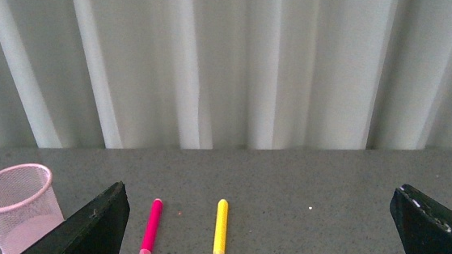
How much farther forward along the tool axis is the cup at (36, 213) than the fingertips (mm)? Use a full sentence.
The remaining forward travel before the fingers are even with the cup at (36, 213) is 204mm.
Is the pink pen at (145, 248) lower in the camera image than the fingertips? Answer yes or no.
Yes.
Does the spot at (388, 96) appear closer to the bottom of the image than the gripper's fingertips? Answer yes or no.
No.
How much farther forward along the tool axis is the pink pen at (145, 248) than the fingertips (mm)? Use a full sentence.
The remaining forward travel before the fingers are even with the pink pen at (145, 248) is 207mm.
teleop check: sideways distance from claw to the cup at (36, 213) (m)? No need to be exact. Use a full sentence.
With respect to the gripper tips, the lateral displacement of the cup at (36, 213) is 0.24m left.
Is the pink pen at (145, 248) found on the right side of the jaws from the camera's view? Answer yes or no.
no
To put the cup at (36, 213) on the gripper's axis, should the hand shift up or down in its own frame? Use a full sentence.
To aim directly at the cup at (36, 213), the end effector must shift, in its own frame, down.
